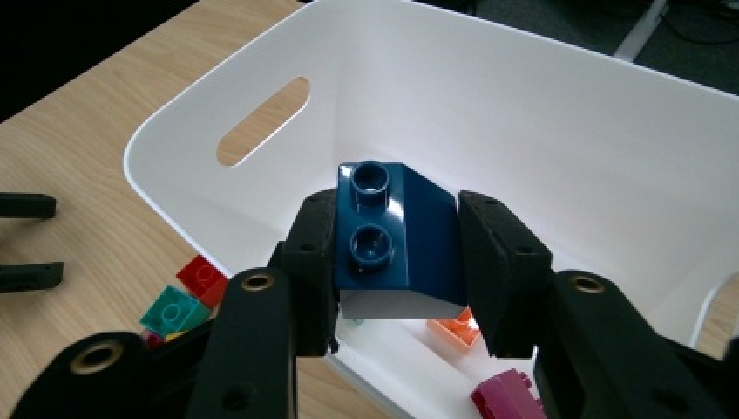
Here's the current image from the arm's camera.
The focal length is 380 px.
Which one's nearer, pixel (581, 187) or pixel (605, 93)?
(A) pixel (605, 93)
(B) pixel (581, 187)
A
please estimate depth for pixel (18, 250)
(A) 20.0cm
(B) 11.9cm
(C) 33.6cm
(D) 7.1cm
C
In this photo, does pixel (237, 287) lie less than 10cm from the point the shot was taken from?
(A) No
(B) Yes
B
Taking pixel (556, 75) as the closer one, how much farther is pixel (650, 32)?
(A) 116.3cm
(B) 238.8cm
A
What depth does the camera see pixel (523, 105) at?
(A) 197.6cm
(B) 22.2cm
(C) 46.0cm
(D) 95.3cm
B
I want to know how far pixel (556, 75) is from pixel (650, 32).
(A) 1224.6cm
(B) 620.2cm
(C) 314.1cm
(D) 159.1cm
D
